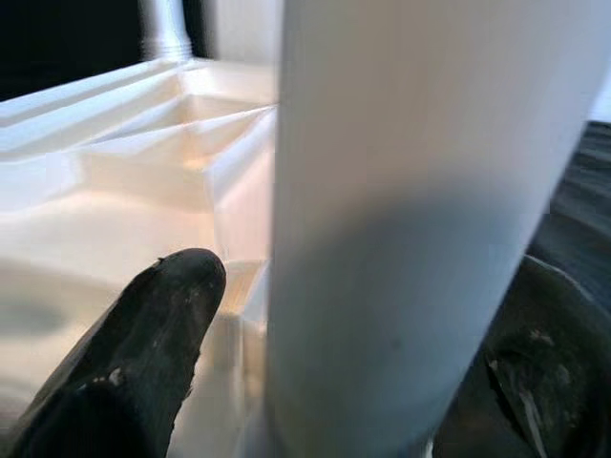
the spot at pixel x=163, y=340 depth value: 7 centimetres
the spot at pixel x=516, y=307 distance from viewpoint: 7 centimetres
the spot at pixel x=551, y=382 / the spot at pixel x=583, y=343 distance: 1 centimetre
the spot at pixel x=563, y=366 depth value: 6 centimetres
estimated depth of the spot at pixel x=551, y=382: 6 centimetres
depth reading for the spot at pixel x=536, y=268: 7 centimetres
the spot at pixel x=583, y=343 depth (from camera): 6 centimetres
